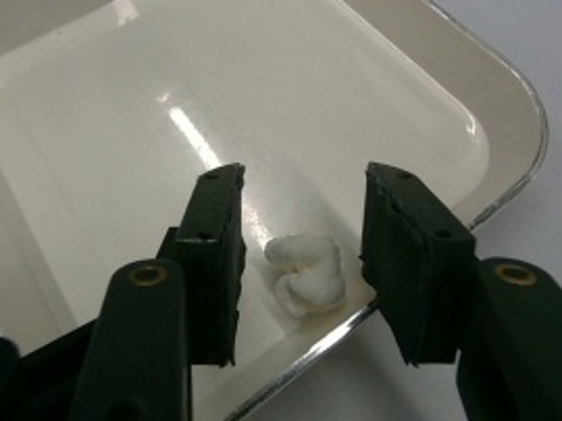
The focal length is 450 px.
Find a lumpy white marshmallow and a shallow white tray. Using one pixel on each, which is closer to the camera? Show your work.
Lumpy white marshmallow: pixel (304, 255), depth: about 10.3 cm
Shallow white tray: pixel (221, 42), depth: about 15.9 cm
Comparison: 10.3 < 15.9
Closer to the camera: lumpy white marshmallow
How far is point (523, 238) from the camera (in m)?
0.124
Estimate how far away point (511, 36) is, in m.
0.160
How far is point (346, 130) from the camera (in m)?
0.140
